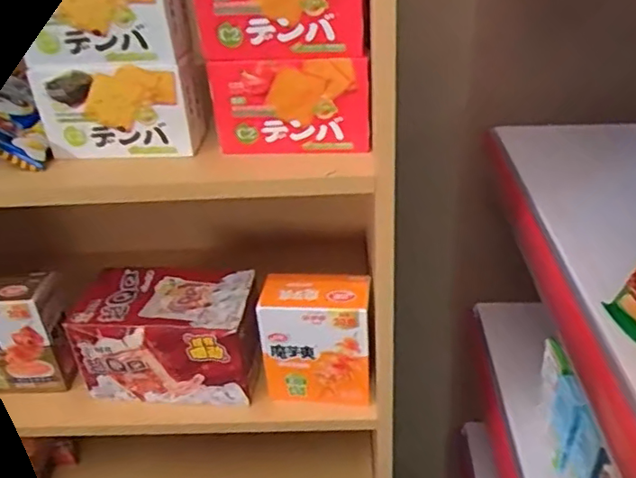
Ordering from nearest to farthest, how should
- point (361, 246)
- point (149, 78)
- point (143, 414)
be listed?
point (149, 78), point (143, 414), point (361, 246)

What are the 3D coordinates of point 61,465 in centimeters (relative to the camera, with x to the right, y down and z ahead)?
(-45.3, 40.1, 108.1)

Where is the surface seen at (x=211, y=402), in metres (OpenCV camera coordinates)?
(-0.130, 0.200, 0.747)

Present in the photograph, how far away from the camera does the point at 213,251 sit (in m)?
1.047

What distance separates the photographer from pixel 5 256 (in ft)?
3.419

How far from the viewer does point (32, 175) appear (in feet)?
1.961

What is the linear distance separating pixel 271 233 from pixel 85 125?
1.411 ft

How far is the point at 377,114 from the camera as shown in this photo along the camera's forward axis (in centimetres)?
54.8

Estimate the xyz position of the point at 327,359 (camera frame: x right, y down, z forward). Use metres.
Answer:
(0.011, 0.137, 0.696)

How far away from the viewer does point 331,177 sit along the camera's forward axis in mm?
553

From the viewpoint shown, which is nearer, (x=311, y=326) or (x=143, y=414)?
(x=311, y=326)

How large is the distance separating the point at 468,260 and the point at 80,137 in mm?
833

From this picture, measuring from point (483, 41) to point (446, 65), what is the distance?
0.229ft

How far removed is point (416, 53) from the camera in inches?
40.35

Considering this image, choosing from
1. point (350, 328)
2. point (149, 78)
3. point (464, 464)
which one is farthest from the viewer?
point (464, 464)

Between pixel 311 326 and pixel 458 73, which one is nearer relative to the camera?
pixel 311 326

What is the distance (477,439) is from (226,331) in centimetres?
66.7

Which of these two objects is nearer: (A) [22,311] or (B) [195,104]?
(B) [195,104]

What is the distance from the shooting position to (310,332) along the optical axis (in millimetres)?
681

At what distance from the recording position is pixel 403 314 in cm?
130.8

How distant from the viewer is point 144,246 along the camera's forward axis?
1.047 metres

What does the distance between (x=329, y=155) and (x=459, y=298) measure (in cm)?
76.0

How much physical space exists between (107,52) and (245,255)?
0.525 metres
